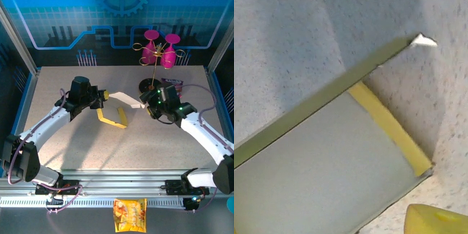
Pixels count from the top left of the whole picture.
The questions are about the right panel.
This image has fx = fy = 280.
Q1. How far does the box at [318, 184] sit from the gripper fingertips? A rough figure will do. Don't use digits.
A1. eight inches

